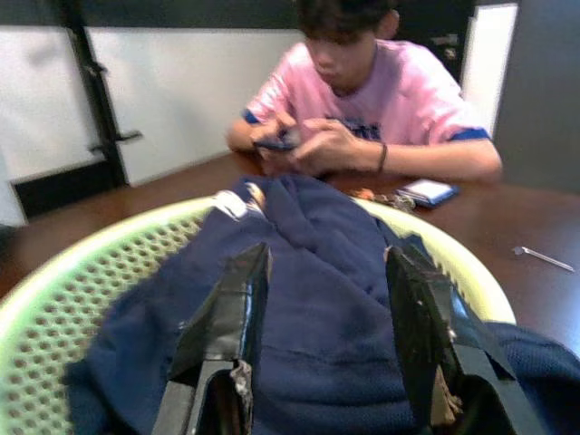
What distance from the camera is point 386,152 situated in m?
0.61

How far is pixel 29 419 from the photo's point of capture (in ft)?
0.63

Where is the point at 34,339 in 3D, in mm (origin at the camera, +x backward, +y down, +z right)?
(-212, 73, -147)

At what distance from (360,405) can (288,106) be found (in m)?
0.78

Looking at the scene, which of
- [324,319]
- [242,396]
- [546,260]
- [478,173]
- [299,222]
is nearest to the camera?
[242,396]

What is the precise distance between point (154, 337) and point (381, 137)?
0.66 metres

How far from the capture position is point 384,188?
58.4 centimetres

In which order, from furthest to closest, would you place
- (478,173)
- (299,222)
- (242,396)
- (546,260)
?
(478,173) > (546,260) > (299,222) > (242,396)

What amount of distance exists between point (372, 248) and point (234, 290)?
0.560 feet

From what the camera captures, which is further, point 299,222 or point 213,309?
point 299,222

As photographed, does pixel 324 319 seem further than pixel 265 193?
No

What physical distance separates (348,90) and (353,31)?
16.6 cm

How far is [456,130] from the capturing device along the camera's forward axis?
2.058ft

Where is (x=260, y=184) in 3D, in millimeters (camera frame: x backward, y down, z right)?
(-321, -25, -25)

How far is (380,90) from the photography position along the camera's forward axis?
73.4 cm

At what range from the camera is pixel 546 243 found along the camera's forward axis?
15.53 inches

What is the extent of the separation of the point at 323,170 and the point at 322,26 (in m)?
0.23

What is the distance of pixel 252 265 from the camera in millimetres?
91

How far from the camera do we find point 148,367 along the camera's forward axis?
0.693 ft

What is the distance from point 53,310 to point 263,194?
168mm

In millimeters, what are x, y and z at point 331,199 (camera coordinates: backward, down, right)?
(-287, -10, 33)

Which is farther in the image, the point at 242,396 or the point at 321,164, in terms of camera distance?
the point at 321,164

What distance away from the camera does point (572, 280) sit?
0.33 m
